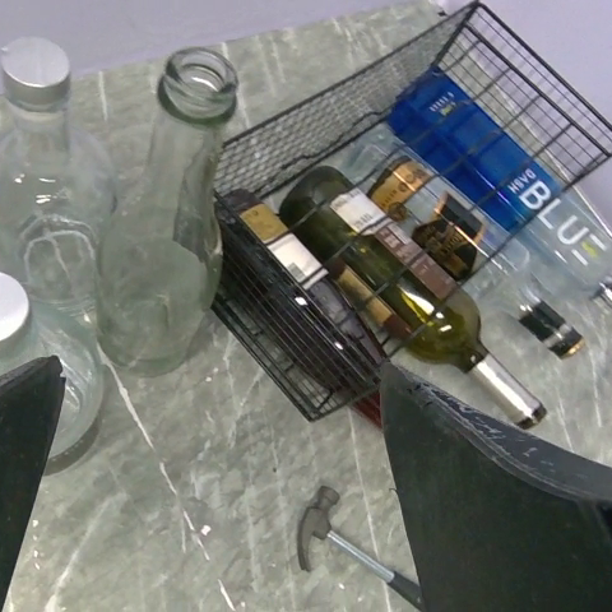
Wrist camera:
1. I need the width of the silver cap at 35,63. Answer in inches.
1.2 inches
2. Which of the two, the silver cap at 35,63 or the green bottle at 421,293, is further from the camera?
the green bottle
